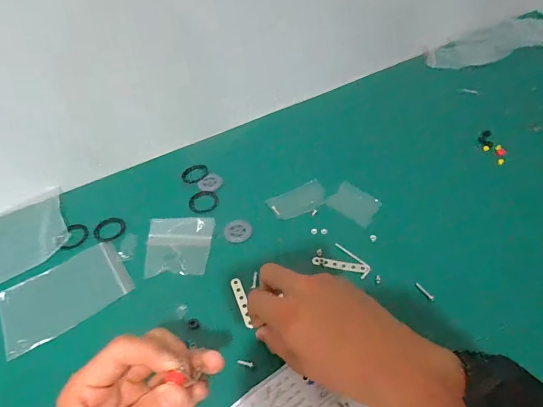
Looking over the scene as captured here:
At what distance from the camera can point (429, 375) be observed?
0.248 m

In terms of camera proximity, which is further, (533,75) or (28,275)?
(533,75)

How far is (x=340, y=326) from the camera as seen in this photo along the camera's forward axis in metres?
0.270

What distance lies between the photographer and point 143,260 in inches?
16.55

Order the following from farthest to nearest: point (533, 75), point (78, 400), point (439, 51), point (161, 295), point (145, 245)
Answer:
1. point (439, 51)
2. point (533, 75)
3. point (145, 245)
4. point (161, 295)
5. point (78, 400)

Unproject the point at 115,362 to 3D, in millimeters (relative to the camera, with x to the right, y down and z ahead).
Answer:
(-93, 94, 219)

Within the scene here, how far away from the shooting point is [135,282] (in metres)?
0.401

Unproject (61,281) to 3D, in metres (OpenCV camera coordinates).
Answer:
(-0.232, 0.086, 0.409)

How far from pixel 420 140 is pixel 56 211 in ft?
2.074

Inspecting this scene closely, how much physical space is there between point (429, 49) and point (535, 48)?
169 millimetres

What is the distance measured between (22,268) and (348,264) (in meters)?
0.372

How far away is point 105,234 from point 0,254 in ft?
0.394

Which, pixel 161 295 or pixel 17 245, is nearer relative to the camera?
pixel 161 295

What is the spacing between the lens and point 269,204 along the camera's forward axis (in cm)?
46.3

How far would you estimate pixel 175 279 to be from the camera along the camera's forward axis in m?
0.399

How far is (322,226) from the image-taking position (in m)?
0.440

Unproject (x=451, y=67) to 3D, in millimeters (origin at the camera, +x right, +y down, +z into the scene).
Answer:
(332, -251, 683)

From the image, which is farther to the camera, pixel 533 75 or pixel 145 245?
pixel 533 75

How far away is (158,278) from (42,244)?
0.163 m

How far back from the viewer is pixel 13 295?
0.395 meters

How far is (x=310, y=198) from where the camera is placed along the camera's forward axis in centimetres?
46.9

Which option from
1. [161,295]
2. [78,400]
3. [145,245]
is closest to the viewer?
[78,400]

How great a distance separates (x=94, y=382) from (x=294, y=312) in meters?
0.138
